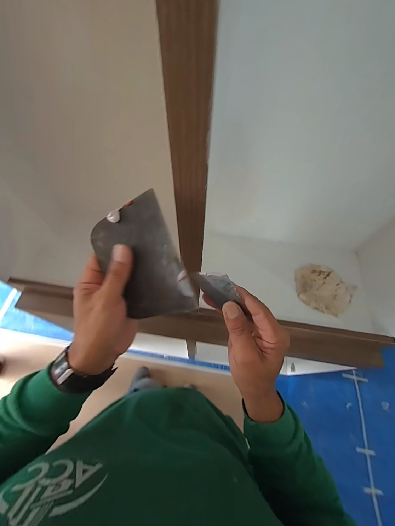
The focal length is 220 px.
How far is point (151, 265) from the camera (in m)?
0.258
